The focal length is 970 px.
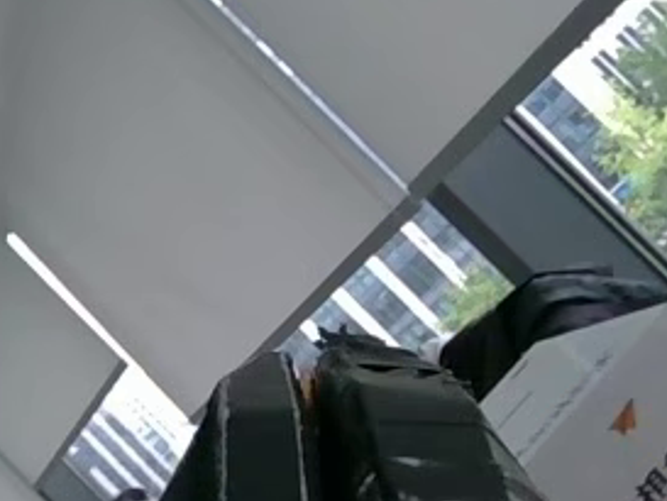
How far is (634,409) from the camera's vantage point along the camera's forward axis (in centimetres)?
37.8

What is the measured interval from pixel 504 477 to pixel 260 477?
1.7 centimetres

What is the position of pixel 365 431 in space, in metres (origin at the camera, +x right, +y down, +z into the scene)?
(0.002, 0.014, 0.073)

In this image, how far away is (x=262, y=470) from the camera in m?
0.069

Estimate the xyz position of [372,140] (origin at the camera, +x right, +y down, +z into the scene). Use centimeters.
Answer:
(5.7, -17.0, 155.8)

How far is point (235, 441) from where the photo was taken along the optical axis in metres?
0.073

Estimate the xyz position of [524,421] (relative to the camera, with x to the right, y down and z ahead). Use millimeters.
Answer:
(78, 72, 412)

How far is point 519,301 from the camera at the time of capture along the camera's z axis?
112.6 cm

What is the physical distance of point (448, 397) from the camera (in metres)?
0.078

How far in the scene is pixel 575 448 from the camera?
37.2cm

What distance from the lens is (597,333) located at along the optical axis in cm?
43.6

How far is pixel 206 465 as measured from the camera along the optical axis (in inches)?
2.85

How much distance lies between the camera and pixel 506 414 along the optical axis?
0.446m
